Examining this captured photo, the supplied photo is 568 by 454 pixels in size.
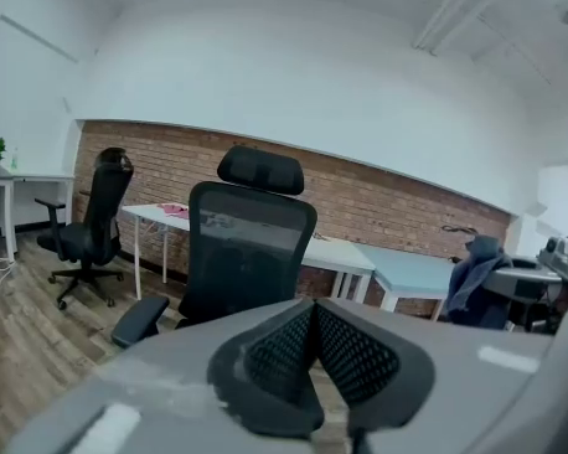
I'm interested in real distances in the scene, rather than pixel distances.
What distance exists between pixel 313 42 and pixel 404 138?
44.77 inches

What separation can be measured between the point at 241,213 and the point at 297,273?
33.0 cm

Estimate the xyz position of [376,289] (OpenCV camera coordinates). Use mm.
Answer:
(831, 593, 1558)

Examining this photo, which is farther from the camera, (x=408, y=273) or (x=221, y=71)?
(x=221, y=71)

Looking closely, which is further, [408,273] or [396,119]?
[396,119]

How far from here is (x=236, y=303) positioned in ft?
2.373

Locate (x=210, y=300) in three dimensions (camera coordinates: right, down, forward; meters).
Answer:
(-0.290, 0.288, 0.702)

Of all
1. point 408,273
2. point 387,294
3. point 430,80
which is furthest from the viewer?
point 430,80

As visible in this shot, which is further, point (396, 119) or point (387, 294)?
point (396, 119)

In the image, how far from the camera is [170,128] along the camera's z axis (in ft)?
4.912

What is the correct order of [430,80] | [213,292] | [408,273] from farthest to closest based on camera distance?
[430,80] → [408,273] → [213,292]

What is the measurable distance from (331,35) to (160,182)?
6.660 ft

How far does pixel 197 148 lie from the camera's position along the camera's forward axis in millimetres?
1504

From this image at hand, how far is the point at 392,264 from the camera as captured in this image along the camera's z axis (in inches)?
40.67

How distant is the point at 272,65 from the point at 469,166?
1.991 m

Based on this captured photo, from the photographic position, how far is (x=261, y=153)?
74.8 cm

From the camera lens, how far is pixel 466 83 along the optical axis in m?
1.017

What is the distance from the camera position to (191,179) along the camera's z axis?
5.089ft

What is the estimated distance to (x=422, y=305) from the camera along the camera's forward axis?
1.551 metres

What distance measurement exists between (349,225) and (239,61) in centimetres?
167.5

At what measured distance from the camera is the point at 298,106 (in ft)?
4.117

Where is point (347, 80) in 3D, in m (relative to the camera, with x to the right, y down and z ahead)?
(0.485, -1.180, 1.174)

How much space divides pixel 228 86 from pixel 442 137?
1.881 metres
